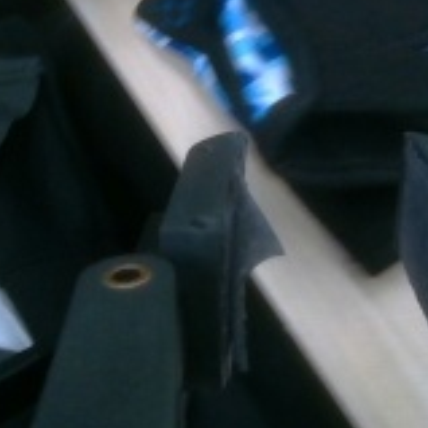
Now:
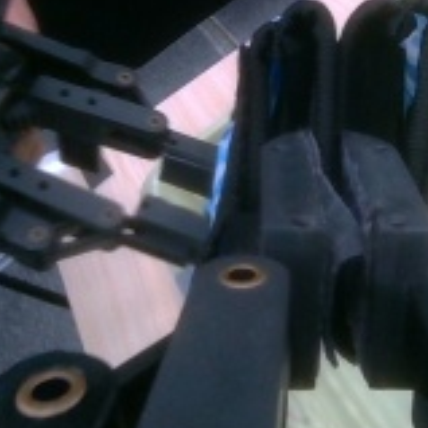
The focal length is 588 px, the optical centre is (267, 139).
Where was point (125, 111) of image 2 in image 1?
moved
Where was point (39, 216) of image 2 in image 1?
moved
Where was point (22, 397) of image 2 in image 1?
on the gripper
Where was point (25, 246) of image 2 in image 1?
moved
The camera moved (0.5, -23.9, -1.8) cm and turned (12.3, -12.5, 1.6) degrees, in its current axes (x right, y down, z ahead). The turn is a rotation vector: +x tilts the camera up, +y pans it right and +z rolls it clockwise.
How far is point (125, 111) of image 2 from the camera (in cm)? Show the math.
Match in image 1: it moved, so can't triangulate
Depth by eye ≈ 22.0 cm
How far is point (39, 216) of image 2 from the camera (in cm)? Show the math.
Match in image 1: it moved, so can't triangulate
Depth by eye ≈ 19.1 cm
